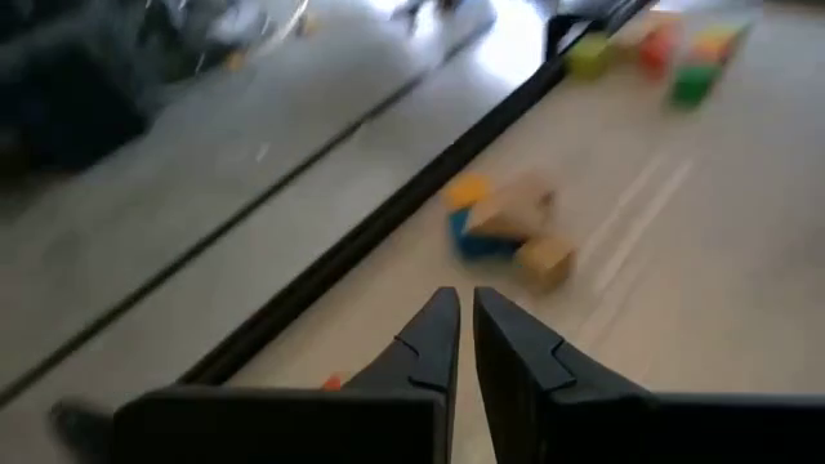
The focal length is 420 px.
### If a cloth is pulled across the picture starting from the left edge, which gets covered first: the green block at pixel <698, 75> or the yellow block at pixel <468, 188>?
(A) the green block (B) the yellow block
B

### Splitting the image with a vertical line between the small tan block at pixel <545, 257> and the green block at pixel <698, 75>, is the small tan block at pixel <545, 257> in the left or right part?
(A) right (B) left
B

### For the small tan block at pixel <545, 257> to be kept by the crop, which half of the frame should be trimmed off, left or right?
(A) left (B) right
A

